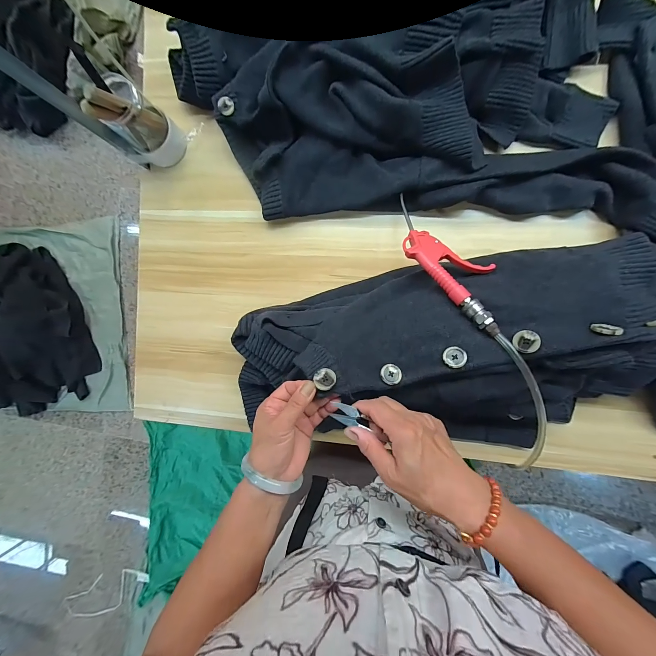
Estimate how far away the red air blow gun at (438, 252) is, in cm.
39.0
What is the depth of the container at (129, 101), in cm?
45.5
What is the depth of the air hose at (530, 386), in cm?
37.6
